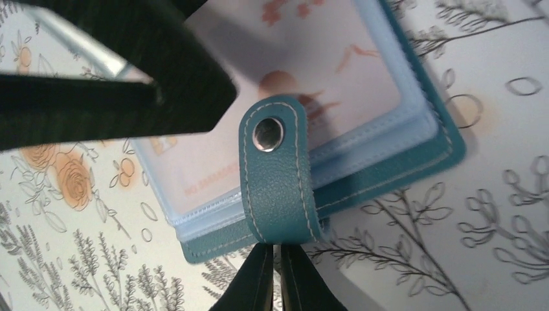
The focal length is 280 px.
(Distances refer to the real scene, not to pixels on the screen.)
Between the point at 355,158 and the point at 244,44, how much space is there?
0.163 ft

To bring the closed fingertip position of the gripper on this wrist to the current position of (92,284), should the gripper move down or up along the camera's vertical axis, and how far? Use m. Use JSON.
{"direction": "down", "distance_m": 0.033}

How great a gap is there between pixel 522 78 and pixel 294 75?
0.06 m

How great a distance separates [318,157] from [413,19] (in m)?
0.05

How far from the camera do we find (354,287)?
89 mm

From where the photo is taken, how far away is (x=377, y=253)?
0.09 metres

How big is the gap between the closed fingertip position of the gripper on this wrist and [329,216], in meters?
0.02

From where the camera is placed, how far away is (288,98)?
77mm

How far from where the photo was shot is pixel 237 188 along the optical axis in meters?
0.10

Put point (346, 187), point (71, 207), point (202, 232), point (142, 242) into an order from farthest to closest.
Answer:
point (71, 207) > point (142, 242) > point (202, 232) > point (346, 187)

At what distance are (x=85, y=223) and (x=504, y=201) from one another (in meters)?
0.18

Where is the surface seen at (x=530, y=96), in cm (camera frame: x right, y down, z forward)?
(6.3, -1.5, 6.8)

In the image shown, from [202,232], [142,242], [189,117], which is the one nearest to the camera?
[189,117]

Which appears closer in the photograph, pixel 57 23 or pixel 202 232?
pixel 202 232

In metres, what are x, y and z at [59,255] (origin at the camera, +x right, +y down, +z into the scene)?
(-0.123, 0.055, 0.156)

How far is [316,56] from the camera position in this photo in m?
0.08

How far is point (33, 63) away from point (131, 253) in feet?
0.39

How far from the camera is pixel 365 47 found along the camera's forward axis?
0.252 ft

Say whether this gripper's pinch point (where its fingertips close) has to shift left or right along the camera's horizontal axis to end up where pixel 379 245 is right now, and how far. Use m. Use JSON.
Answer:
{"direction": "right", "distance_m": 0.030}

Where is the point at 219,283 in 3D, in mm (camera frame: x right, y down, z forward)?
(-23, 50, 111)

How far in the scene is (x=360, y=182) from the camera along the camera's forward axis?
81 millimetres

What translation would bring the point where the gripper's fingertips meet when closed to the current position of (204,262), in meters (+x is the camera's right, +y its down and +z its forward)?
(-0.031, 0.009, 0.018)

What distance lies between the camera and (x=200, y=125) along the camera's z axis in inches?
2.53

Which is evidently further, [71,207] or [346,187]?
[71,207]

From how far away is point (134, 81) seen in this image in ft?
0.19

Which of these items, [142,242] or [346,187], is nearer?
[346,187]

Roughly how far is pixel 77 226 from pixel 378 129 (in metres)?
0.16
